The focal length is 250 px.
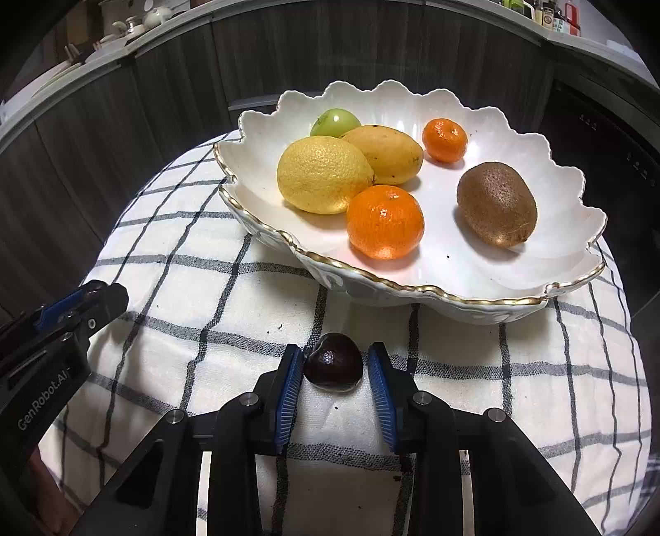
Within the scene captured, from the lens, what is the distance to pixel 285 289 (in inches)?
6.01

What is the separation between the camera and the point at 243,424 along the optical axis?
0.214 ft

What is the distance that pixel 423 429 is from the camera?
0.066 meters

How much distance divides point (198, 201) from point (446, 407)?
24.8 cm

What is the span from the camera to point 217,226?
18.7 centimetres

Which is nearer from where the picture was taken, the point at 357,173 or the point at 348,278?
the point at 348,278

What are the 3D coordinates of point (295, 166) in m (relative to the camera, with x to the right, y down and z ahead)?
(-0.024, -0.073, 0.144)

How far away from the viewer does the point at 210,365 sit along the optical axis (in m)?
0.124

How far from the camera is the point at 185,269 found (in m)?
0.163

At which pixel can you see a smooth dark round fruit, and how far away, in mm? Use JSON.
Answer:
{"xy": [335, 367], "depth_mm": 105}

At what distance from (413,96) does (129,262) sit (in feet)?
1.115

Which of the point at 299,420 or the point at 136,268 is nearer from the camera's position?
the point at 299,420

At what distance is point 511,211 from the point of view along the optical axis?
12.5 centimetres

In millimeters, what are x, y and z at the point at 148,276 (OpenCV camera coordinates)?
(-145, -6, 161)

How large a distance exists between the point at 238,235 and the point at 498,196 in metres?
0.182

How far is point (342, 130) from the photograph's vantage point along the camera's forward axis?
0.617 feet

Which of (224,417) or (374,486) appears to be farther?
(374,486)

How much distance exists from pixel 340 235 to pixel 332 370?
92mm
